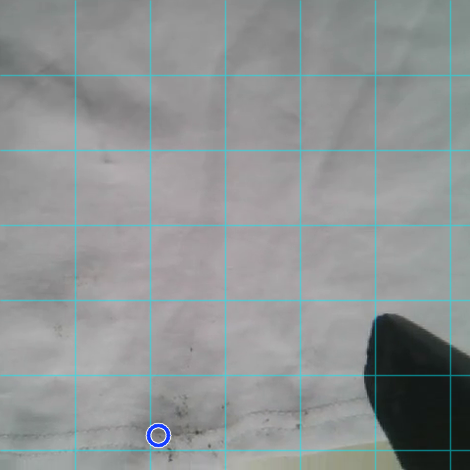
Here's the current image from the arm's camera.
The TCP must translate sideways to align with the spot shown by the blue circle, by 0.7 centimetres left.
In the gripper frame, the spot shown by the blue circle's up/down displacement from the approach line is 6.4 centimetres down.
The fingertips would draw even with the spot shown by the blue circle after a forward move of 3.9 centimetres.
